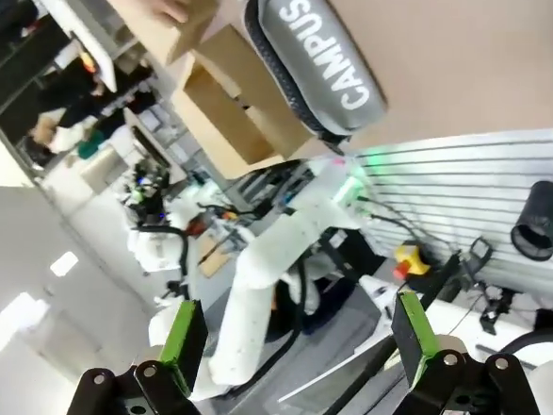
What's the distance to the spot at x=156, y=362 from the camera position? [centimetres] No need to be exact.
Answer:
The depth is 10 centimetres.
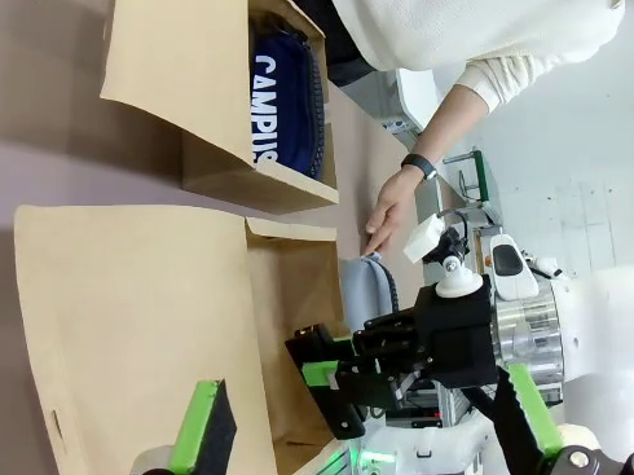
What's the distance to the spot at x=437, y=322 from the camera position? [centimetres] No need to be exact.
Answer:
The depth is 37 centimetres.
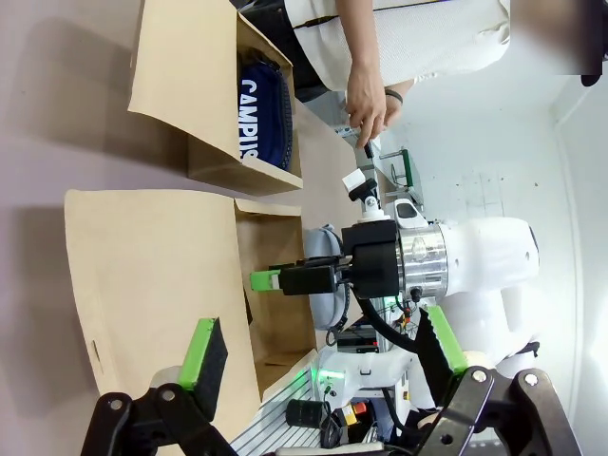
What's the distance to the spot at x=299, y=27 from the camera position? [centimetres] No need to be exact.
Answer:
The depth is 73 centimetres.
